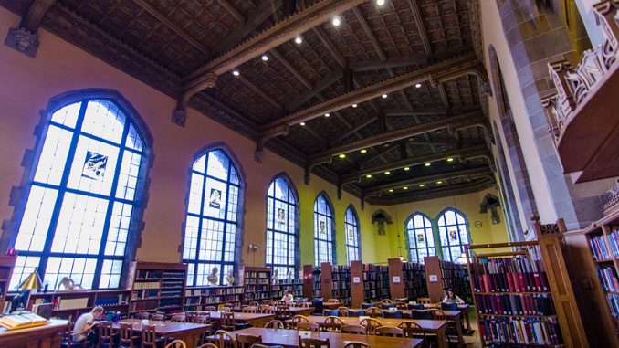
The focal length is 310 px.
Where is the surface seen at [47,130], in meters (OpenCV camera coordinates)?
(-5.10, -0.85, 6.00)

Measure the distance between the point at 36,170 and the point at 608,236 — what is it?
8.32 meters

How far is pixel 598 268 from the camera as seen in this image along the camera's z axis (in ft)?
9.80

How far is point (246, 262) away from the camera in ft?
31.1

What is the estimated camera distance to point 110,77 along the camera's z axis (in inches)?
280

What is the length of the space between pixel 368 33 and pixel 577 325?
7.46m

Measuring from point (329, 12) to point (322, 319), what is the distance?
5.94 meters

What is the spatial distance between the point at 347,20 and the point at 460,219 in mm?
13129

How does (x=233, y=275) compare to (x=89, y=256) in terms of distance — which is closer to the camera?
(x=89, y=256)

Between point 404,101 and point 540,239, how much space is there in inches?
337

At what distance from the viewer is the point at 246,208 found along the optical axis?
10.0 metres

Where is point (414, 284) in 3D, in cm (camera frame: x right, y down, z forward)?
(417, 437, 1222)

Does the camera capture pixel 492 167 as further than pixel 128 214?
Yes

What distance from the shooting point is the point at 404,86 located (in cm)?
853

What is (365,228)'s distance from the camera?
1750 cm

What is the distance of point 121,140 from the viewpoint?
726 cm

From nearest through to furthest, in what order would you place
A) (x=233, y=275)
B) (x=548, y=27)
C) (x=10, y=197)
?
(x=548, y=27) < (x=10, y=197) < (x=233, y=275)

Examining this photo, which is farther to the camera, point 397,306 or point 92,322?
point 397,306

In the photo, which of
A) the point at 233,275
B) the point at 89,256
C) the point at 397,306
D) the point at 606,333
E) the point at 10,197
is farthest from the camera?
the point at 233,275

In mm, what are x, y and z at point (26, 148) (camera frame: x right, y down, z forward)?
(-5136, -465, 5613)

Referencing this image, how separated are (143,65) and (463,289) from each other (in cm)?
1507

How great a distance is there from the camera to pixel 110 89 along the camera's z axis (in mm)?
7035

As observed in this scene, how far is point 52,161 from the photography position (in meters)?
6.08
